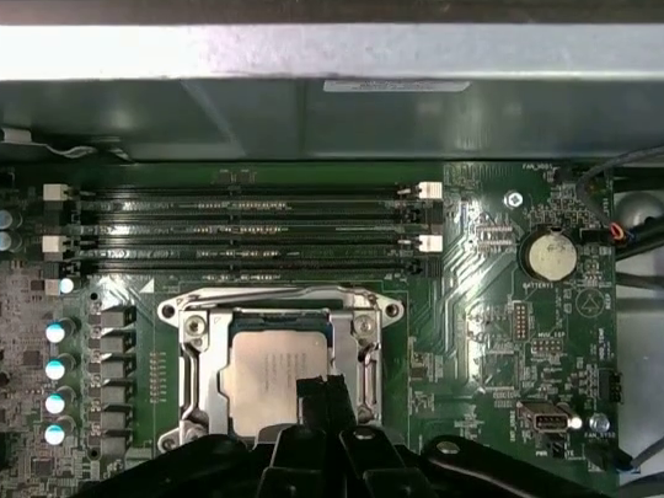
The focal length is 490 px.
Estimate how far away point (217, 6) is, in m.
0.058
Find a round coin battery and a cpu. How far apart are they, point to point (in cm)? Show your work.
Round coin battery: at (549, 256), depth ≈ 20.0 cm
Cpu: at (264, 375), depth ≈ 19.7 cm
Offset in the image plane ≈ 12.6 cm
Depth offset = 20.0 − 19.7 = 0.3 cm
Straight-line distance = √(offset in the image plane² + depth offset²) = √(12.6² + 0.3²) = 12.6 cm
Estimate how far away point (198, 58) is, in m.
0.058
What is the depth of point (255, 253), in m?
0.204
